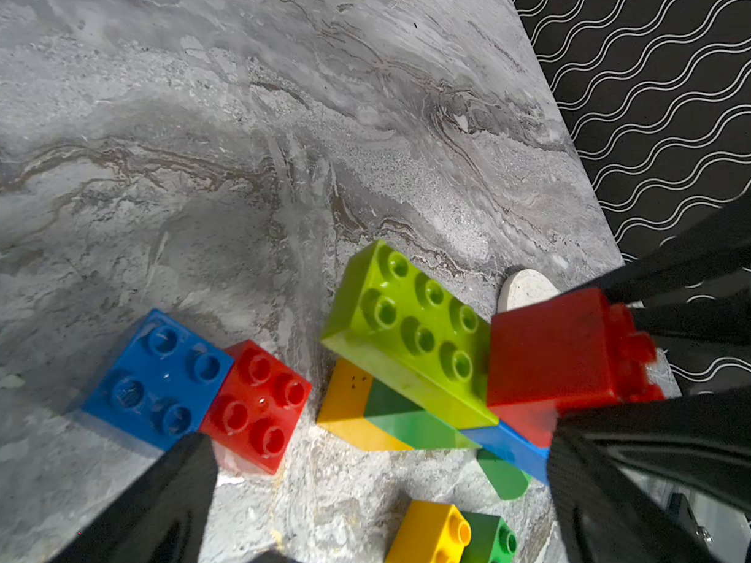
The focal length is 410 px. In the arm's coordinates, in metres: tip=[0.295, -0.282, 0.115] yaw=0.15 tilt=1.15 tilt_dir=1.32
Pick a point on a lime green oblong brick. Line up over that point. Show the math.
Lime green oblong brick: at (401, 326)
Where the gripper would land: (256, 465)
Gap right in the picture ≈ 0.015 m
Gap up in the picture ≈ 0.034 m
Picture right, in the arm's axes = (cos(yaw), sin(yaw)) = (cos(0.15), sin(0.15)) = (0.989, 0.149)
Picture up, in the arm's axes = (-sin(yaw), cos(yaw)) = (-0.149, 0.989)
Move = gap right × picture right + gap up × picture up = 0.015 × (0.989, 0.149) + 0.034 × (-0.149, 0.989) = (0.010, 0.036) m
Goal = tip + move = (0.295, -0.282) + (0.010, 0.036) = (0.305, -0.246) m
Length of the move = √(0.010² + 0.036²) = 0.037 m
Lined up already (within 0.02 m)? 0.037 ≥ 0.02, so no
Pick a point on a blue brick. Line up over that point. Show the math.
Blue brick: at (156, 392)
Where the gripper would land: (256, 465)
Gap right in the picture ≈ -0.037 m
Gap up in the picture ≈ 0.018 m
Picture right, in the arm's axes = (cos(yaw), sin(yaw)) = (cos(0.15), sin(0.15)) = (0.989, 0.149)
Picture up, in the arm's axes = (-sin(yaw), cos(yaw)) = (-0.149, 0.989)
Move = gap right × picture right + gap up × picture up = -0.037 × (0.989, 0.149) + 0.018 × (-0.149, 0.989) = (-0.039, 0.012) m
Goal = tip + move = (0.295, -0.282) + (-0.039, 0.012) = (0.256, -0.270) m
Length of the move = √((-0.039)² + 0.012²) = 0.041 m
Lined up already (within 0.02 m)? 0.041 ≥ 0.02, so no
